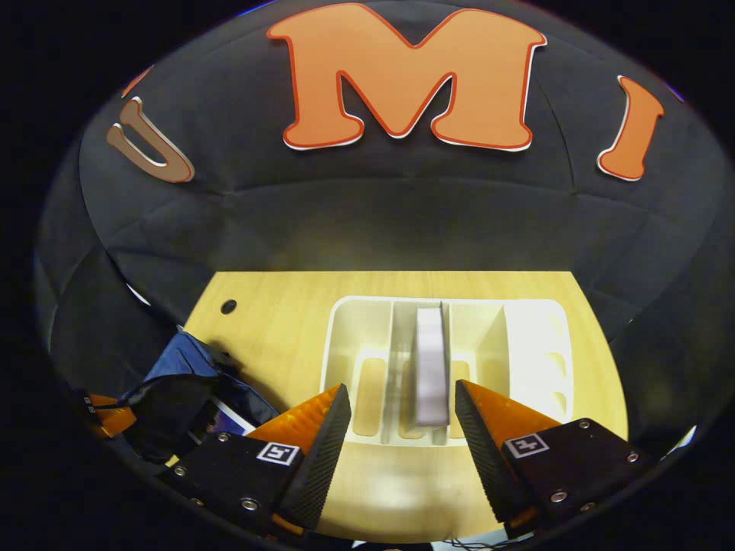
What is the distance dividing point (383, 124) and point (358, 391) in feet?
1.550

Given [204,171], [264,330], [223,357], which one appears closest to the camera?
[204,171]

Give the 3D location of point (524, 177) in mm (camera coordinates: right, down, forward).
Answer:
(244, -181, 310)

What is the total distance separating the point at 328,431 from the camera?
0.093 m

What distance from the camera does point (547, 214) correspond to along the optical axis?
36.6 centimetres

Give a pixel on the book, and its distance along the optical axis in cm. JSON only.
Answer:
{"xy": [431, 368], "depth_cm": 21.3}

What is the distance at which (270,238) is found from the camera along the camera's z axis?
1.713ft

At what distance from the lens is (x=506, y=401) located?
98 mm

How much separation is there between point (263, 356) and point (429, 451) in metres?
0.382

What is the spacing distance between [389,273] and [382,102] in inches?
17.32

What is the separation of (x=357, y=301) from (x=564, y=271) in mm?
591

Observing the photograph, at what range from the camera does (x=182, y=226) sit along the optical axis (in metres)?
0.476

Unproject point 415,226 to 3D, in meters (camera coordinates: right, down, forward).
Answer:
(0.090, -0.106, 0.461)

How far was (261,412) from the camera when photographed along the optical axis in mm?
348

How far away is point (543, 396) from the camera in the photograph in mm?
219

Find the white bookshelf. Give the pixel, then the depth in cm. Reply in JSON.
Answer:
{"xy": [536, 337], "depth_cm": 27.0}

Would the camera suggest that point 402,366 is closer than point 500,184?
No

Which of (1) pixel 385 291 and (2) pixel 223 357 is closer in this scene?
(2) pixel 223 357

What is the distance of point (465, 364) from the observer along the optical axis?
403mm
